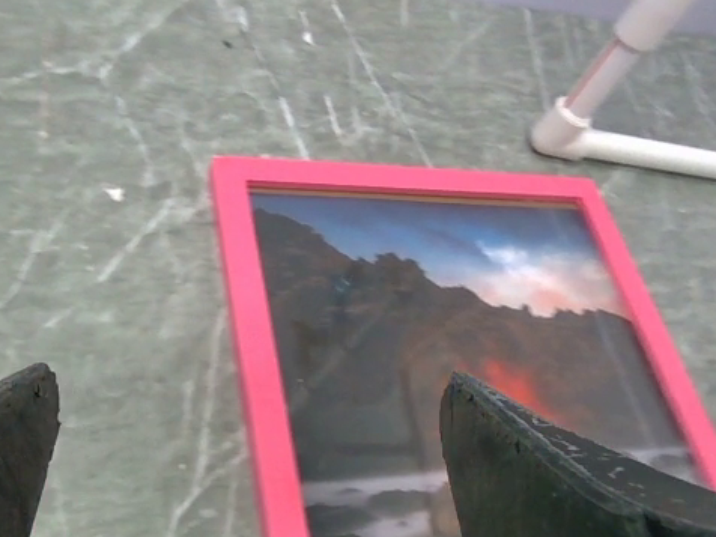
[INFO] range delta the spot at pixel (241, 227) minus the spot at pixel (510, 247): -10 cm
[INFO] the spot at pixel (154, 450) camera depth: 34 cm
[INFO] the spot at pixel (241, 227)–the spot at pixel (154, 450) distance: 16 cm
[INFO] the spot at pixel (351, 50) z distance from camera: 60 cm
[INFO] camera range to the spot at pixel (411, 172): 52 cm
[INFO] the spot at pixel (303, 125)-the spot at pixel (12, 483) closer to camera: The spot at pixel (12, 483)
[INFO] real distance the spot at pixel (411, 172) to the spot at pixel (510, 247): 10 cm
